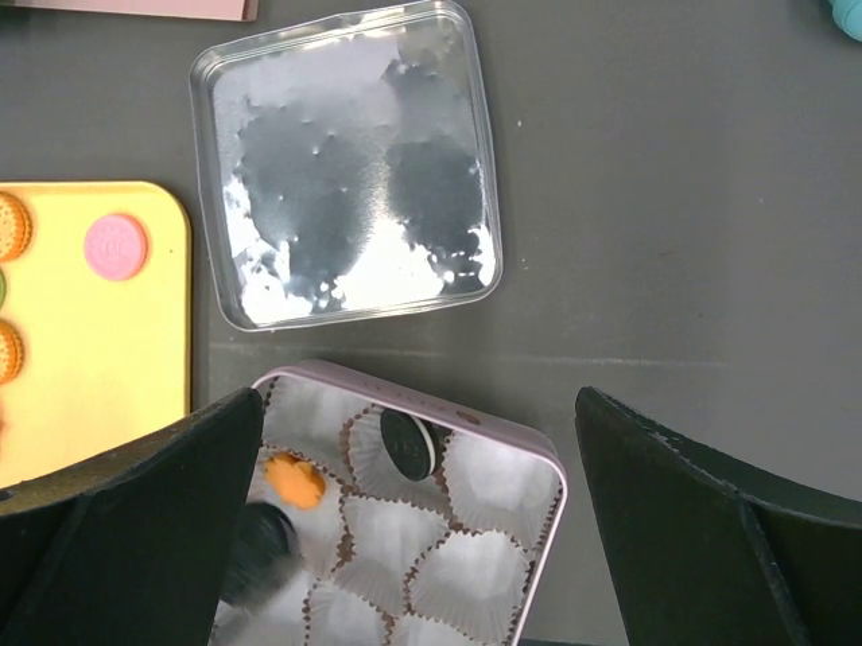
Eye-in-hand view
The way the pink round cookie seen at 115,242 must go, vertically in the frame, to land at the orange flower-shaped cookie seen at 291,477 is down.
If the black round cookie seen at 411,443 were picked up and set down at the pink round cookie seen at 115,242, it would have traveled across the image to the left.
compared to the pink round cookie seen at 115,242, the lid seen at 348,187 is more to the right in this shot.
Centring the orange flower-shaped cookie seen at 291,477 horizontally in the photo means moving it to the right.
